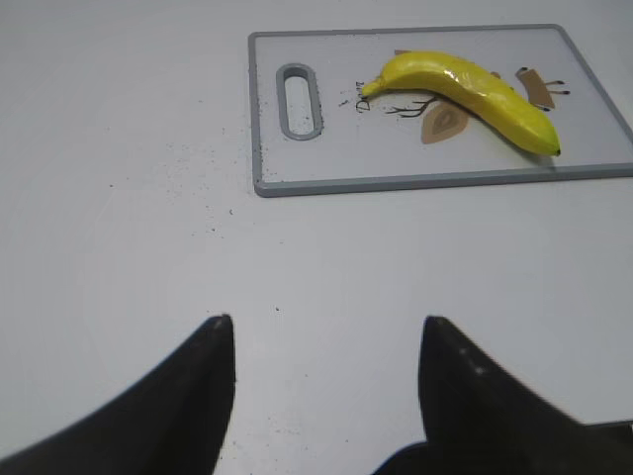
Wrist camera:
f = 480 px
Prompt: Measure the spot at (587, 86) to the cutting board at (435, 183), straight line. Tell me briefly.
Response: Best guess: 21.9 centimetres.

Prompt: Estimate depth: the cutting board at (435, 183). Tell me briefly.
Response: Depth: 42.8 centimetres.

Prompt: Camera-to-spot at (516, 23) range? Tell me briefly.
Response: Somewhere near 57.3 centimetres.

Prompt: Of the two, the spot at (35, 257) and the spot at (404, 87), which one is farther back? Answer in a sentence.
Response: The spot at (404, 87) is the more distant one.

